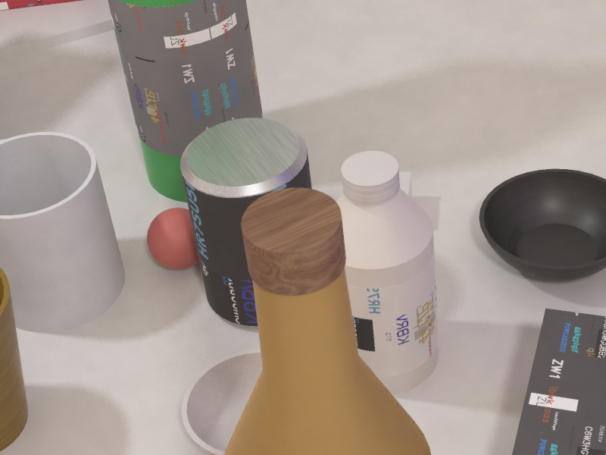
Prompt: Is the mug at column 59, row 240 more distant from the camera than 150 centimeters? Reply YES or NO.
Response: NO

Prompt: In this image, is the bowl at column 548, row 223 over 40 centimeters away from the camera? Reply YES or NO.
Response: YES

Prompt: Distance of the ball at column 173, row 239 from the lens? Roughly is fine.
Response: 79 centimeters

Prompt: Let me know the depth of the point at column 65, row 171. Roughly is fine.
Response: 81 centimeters

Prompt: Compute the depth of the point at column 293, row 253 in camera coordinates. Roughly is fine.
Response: 36 centimeters

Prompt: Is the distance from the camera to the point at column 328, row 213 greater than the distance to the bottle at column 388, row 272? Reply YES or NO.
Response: NO

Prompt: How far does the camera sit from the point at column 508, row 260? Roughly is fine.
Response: 76 centimeters

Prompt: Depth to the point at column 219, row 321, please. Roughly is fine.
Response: 78 centimeters

